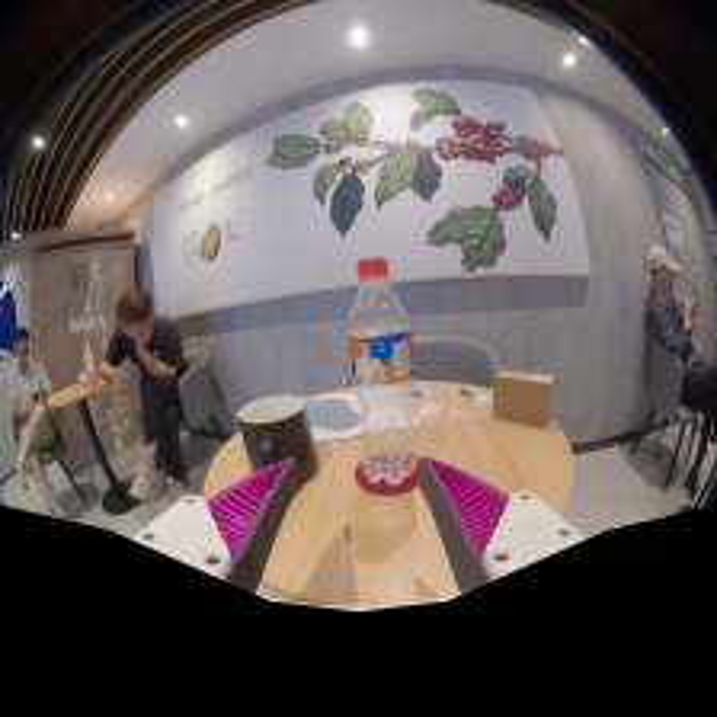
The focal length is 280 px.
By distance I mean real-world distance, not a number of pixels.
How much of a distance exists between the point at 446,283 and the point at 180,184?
208.2cm

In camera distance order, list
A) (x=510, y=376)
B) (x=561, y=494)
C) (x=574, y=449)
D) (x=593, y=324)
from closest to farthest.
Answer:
(x=561, y=494), (x=510, y=376), (x=593, y=324), (x=574, y=449)

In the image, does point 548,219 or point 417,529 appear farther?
point 548,219

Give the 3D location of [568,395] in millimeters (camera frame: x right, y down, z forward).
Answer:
(1186, 215, 1245)

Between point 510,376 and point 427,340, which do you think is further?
point 427,340

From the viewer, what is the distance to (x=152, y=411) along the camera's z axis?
3.993ft

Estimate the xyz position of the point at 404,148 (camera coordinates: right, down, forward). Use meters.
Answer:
(0.232, -1.052, 1.106)

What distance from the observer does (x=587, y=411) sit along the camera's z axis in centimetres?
122.7

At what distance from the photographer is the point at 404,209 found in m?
1.210

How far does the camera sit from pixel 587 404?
3.995ft

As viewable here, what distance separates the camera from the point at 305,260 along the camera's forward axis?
1423 mm

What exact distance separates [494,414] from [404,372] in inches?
10.76

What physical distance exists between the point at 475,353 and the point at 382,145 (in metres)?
1.130

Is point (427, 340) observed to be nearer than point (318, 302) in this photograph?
Yes

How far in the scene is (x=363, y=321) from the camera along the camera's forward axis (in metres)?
0.263

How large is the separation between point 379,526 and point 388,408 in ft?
0.423

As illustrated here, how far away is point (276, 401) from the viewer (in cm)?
37.9

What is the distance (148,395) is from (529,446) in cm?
169.8

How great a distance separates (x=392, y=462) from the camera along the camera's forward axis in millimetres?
307

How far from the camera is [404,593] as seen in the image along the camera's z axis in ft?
0.539

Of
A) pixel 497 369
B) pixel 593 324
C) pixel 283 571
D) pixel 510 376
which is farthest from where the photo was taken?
pixel 593 324

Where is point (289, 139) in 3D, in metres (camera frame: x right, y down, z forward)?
(-0.408, -1.286, 1.230)

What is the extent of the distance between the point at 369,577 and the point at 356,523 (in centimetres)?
7.6
